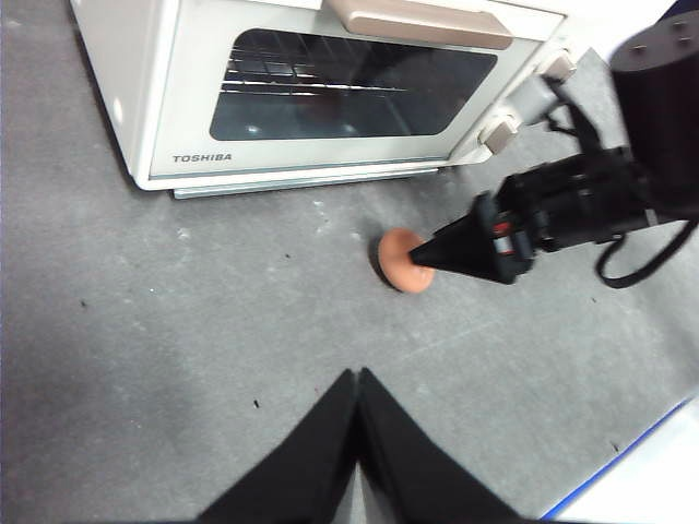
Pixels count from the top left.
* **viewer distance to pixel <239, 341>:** 34.1 centimetres
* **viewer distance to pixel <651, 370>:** 51.8 centimetres
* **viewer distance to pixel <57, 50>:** 41.1 centimetres
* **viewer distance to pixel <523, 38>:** 38.3 centimetres
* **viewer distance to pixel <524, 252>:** 34.7 centimetres
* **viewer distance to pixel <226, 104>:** 30.8 centimetres
